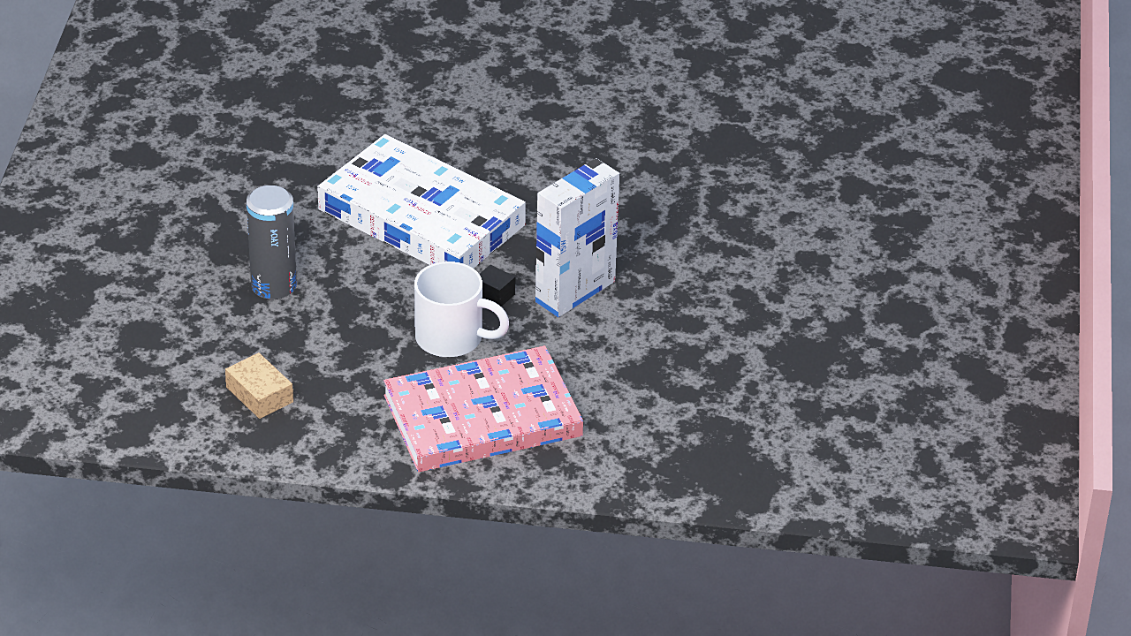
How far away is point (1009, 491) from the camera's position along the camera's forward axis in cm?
350.3

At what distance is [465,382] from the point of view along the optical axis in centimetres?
358.3

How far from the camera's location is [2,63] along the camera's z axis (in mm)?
5296

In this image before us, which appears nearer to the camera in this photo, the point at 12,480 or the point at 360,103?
the point at 360,103

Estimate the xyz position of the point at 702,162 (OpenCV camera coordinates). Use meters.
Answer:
(0.167, -0.191, 3.930)

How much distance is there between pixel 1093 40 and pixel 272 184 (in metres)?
1.021

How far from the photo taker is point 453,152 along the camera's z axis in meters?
3.934

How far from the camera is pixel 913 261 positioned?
379.5cm

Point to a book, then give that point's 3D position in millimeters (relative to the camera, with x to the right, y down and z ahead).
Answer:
(482, 408), at (-92, 100, 3551)

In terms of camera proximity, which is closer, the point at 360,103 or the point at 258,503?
the point at 360,103

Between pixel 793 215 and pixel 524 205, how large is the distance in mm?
327

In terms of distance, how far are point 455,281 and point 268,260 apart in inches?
8.51

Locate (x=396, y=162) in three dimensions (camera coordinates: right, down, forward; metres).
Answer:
(-0.204, -0.188, 3.857)

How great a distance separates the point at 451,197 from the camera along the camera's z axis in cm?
380.8

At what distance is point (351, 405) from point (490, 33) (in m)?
0.726

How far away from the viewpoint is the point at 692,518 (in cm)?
346.1

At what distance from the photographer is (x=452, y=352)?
3.645 meters

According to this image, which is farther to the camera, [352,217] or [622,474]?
[352,217]
